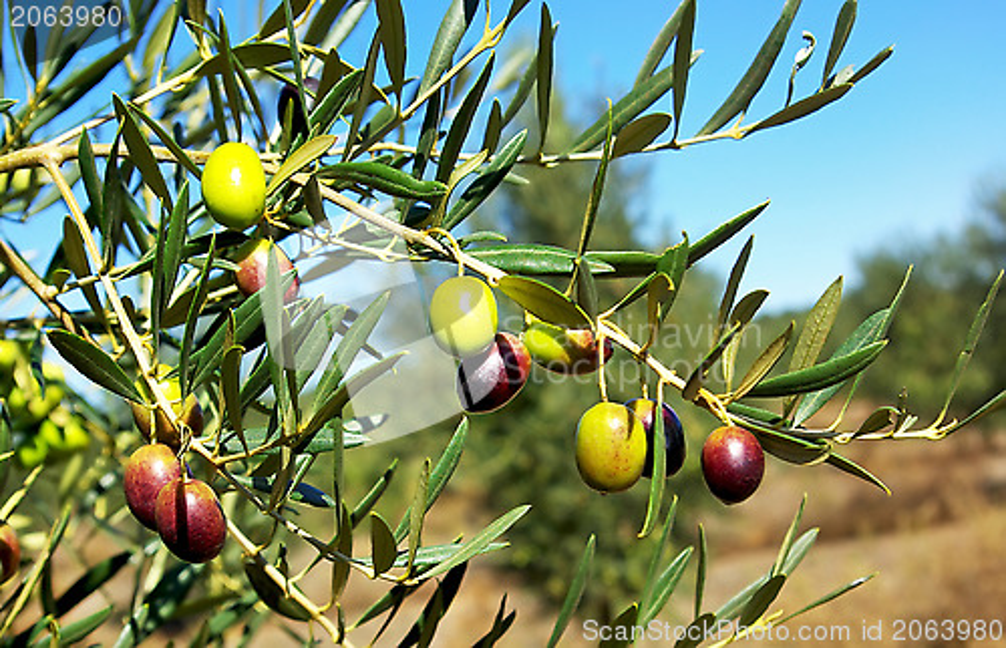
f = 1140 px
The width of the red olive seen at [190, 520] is 1.7 centimeters.
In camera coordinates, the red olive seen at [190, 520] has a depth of 28.7 centimeters.
